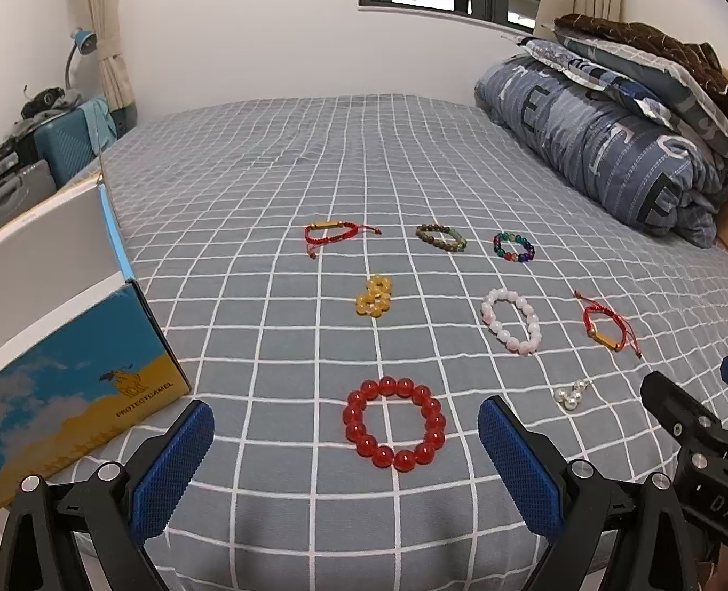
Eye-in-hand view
(1) Estimate the real-world distance between point <244, 478> and point <375, 354>. Answer in cm.
Solution: 13.9
(2) Estimate the real-world distance between point <590, 318> and point <408, 173>. Answer in cm.
Solution: 44.3
(3) Estimate the real-world distance between point <348, 35> and point <509, 58>. Answer in cm.
Solution: 60.7
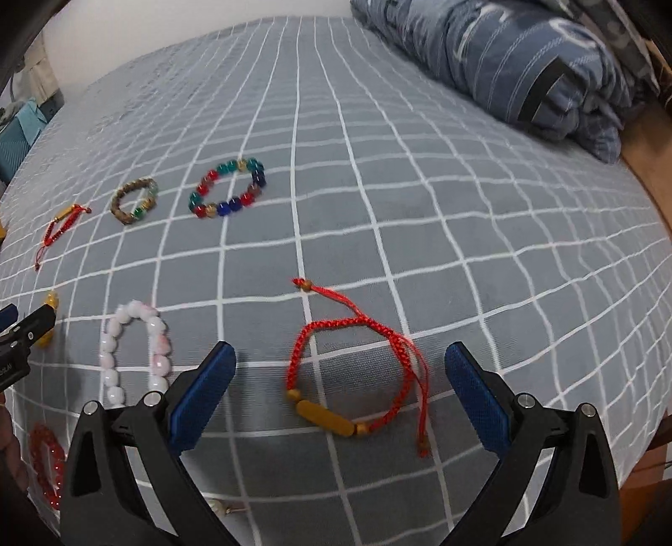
(4) Estimate the real-world distance between point <479, 400> and point <344, 383>. Answer in cm.
Solution: 6.5
(5) Estimate the real-world distance between point <271, 319> and point <208, 414>. Answer in cm.
Solution: 6.3
(6) Estimate the real-world distance between point <327, 261> and point <309, 400>. Answer in cm.
Solution: 7.8
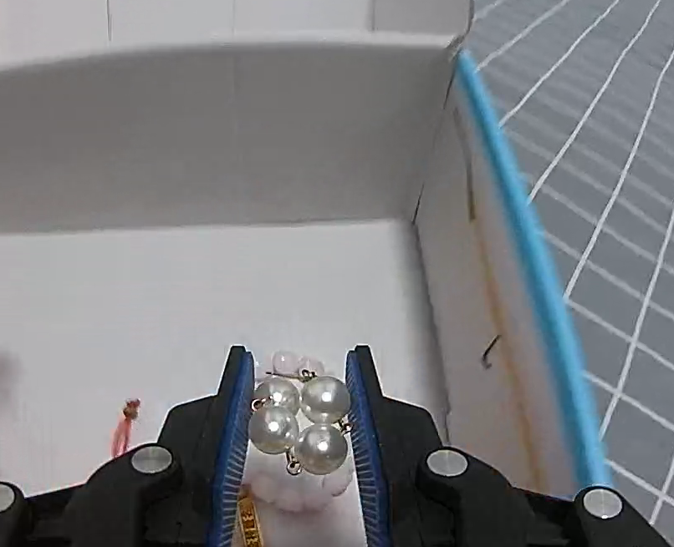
(7) Estimate the real-world distance between point <663, 275> and point <451, 144>. Answer in cm.
Solution: 19.3
(8) Estimate the real-world distance between point <258, 466> and point <185, 385>. Answer in cm.
Solution: 5.2
(9) Estimate the real-world distance between point <355, 114> and point <2, 26>. Answer in cm.
Solution: 35.9
